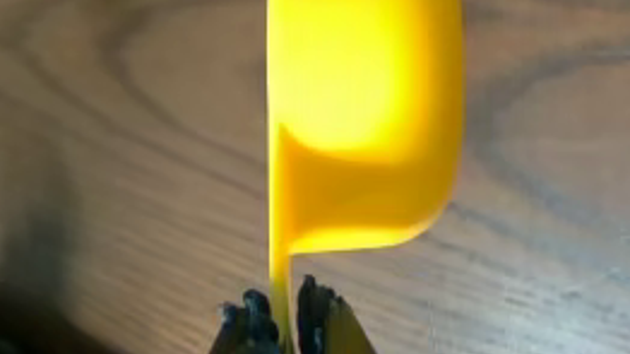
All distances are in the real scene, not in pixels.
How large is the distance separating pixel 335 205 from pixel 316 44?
20mm

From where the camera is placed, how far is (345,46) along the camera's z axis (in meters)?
0.097

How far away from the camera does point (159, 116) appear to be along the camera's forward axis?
0.384 meters

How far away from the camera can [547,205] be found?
277 mm

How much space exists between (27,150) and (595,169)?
1.032 ft

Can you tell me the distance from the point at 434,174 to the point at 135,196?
31.0 centimetres

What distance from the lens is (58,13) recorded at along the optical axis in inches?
16.93

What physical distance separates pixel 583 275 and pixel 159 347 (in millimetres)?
205

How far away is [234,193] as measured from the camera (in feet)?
1.168

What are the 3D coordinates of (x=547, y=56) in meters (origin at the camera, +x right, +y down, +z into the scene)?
(0.081, -0.043, 0.276)

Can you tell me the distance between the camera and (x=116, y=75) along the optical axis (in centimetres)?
40.2

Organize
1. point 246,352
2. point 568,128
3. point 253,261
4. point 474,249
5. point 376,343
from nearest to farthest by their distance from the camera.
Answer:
point 246,352, point 568,128, point 474,249, point 376,343, point 253,261

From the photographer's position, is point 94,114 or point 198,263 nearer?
point 198,263

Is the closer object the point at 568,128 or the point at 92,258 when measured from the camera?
the point at 568,128

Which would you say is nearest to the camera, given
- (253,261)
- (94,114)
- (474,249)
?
(474,249)

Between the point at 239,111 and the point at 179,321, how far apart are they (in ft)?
0.342

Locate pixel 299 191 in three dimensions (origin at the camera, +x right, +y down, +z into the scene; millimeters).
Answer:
(-2, 2, 96)

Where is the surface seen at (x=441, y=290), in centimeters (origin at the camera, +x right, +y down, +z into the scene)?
(4.6, 4.1, 30.0)

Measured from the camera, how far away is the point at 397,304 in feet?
1.018

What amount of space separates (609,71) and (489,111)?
0.144 feet

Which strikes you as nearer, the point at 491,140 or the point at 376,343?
the point at 491,140

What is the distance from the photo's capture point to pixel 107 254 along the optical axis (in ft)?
1.329

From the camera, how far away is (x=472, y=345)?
0.293 meters
